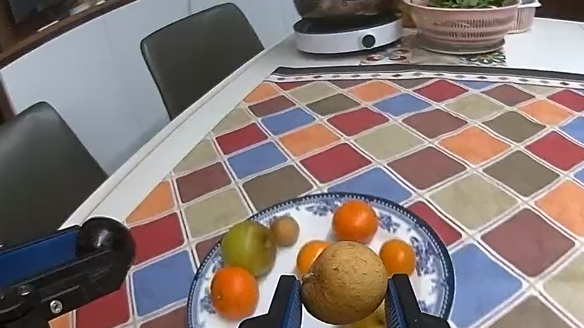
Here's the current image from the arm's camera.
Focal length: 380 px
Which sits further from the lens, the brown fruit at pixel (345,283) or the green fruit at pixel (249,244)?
the green fruit
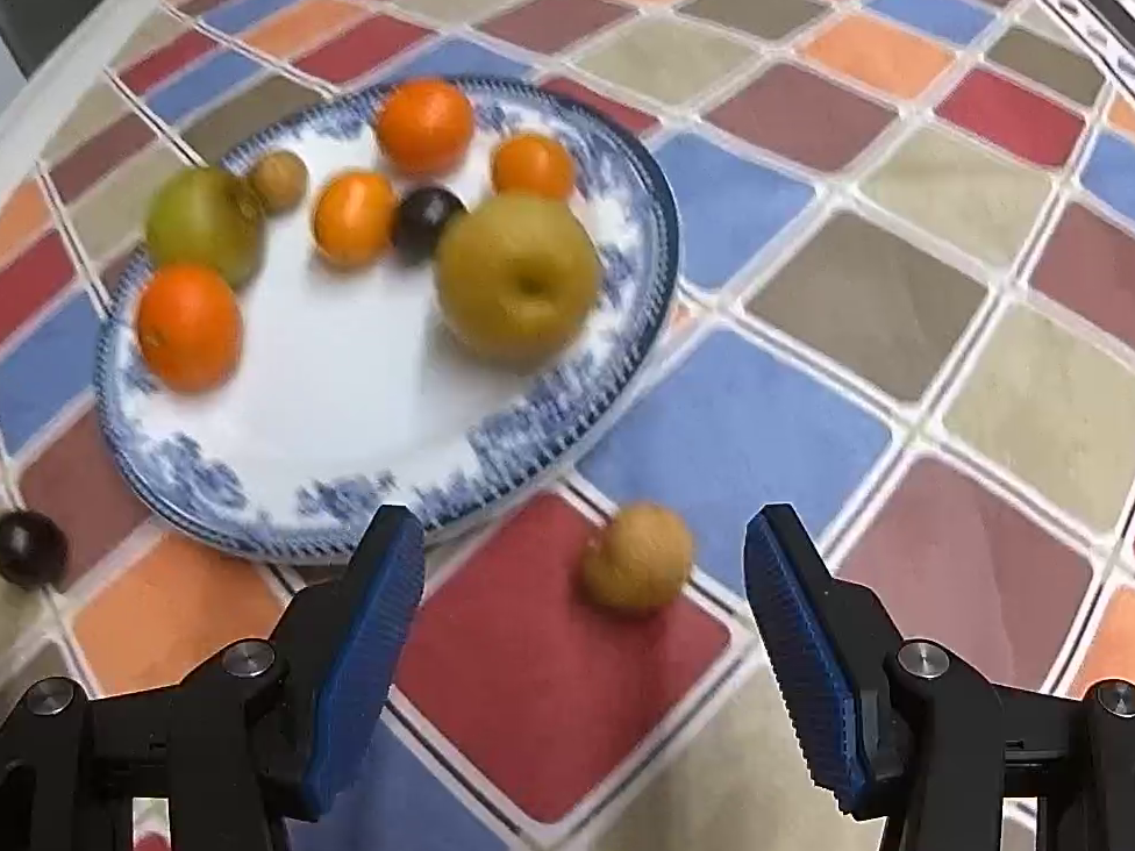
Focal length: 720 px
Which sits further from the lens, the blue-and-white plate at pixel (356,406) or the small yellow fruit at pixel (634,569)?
the blue-and-white plate
